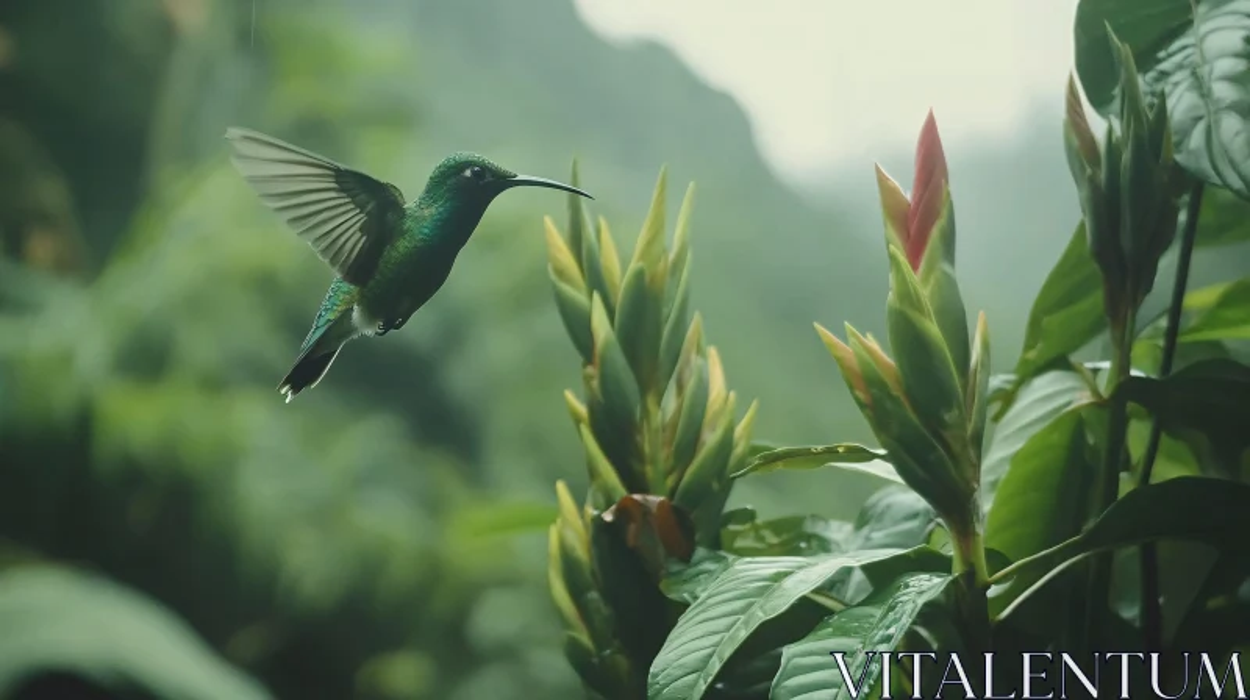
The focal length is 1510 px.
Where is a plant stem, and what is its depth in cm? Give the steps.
Position in the image: (1157, 433)
Edges: (1147, 649), (1199, 180)
Size in pixels = sqrt((1199 - 1147)^2 + (649 - 180)^2) = 472 px
True size: about 11.7 cm
Depth = focal length * true size / size in pixels = 1510 * 11.7 / 472 = 37.4 cm
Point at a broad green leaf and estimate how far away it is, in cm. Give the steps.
Position in the image: (1041, 494)
Edges: (992, 610), (1080, 407)
Size in pixels = sqrt((1080 - 992)^2 + (610 - 407)^2) = 221 px
True size: about 5.6 cm
Depth = focal length * true size / size in pixels = 1510 * 5.6 / 221 = 38.3 cm
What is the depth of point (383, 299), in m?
0.366
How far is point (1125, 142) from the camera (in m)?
0.358
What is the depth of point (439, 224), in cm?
36.3
